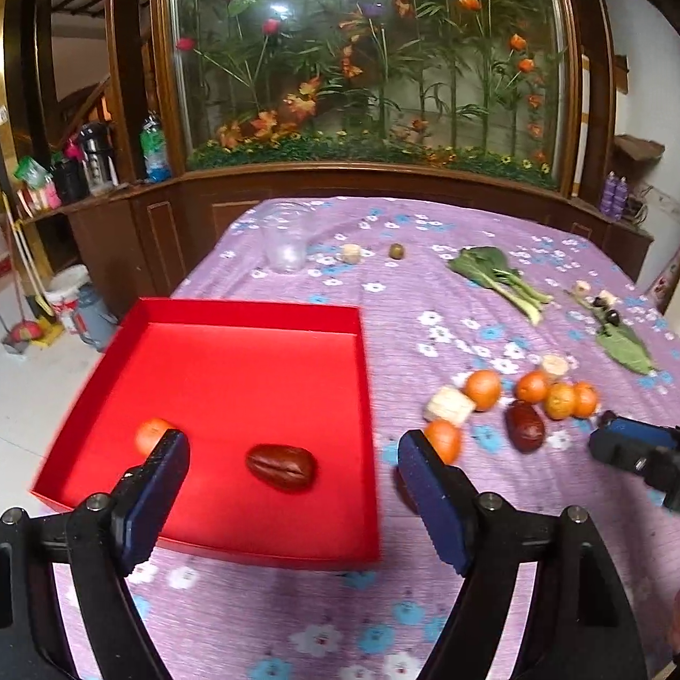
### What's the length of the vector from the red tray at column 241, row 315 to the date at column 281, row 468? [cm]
17.8 cm or so.

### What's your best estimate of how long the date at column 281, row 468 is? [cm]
Maybe 4.7 cm.

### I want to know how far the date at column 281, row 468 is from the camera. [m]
Somewhere near 0.199 m.

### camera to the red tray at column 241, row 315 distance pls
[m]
Roughly 0.333 m from the viewpoint.

